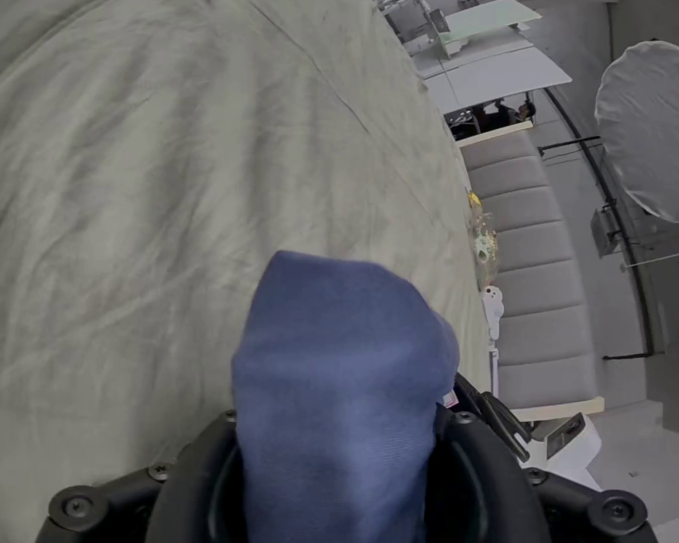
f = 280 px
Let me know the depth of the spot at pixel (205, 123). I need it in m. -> 0.09
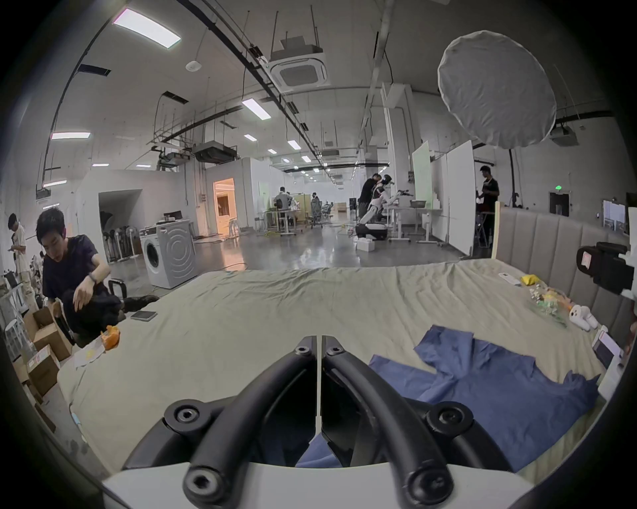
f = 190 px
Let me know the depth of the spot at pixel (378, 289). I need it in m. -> 0.75
